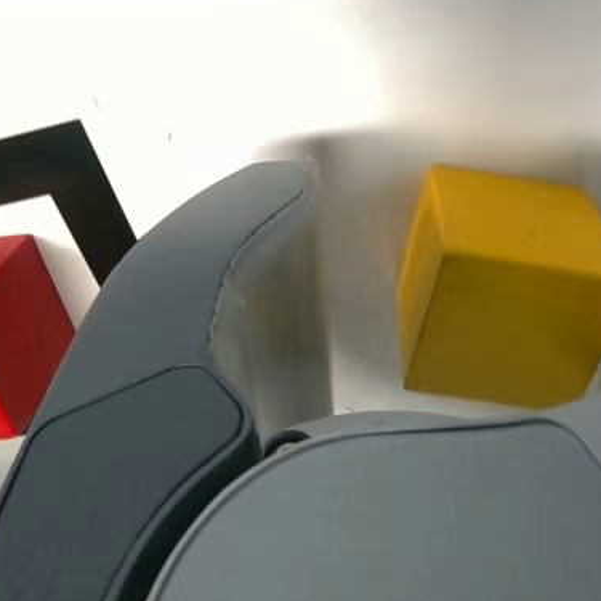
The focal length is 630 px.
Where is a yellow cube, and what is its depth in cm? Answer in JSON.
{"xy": [510, 295], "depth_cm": 12.2}
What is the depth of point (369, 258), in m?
0.173
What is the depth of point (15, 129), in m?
0.161
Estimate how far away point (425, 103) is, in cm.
15.0
